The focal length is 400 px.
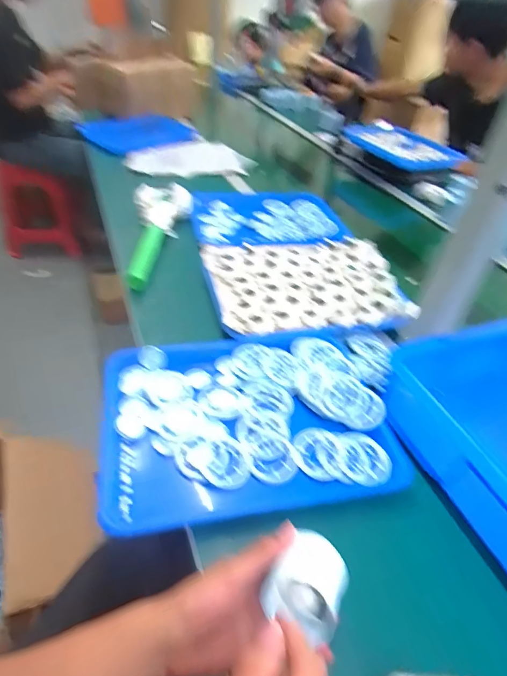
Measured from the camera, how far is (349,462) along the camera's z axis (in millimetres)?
469

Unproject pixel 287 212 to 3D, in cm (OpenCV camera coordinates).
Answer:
(8.2, -30.7, 98.1)

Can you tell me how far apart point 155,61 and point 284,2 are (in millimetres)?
838

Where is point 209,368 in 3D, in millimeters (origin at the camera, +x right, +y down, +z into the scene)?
(-62, 43, 564)

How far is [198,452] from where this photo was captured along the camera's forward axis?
46.0 centimetres

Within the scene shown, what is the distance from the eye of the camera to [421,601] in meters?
0.38

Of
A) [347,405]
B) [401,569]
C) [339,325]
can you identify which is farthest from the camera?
[339,325]

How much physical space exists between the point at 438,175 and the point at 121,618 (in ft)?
4.41

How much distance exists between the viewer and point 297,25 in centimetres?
204.5

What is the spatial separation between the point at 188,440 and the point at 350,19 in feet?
7.96

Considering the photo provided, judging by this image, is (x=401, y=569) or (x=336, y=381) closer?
(x=401, y=569)

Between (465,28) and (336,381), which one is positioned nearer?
(336,381)

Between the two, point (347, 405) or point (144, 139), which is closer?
point (347, 405)

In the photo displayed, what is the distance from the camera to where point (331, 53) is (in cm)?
234.1

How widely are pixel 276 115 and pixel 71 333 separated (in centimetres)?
150.8

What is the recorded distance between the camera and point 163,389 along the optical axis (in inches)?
20.68

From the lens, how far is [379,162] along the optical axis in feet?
4.48

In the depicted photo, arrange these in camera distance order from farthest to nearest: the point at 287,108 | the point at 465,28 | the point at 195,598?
the point at 287,108
the point at 465,28
the point at 195,598

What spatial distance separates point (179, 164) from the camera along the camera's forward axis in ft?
4.45

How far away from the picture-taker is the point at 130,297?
175.5cm

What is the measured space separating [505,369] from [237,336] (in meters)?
0.37

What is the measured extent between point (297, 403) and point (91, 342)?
5.217 feet

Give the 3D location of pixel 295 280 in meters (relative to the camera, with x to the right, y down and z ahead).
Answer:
(0.074, -0.101, 0.709)
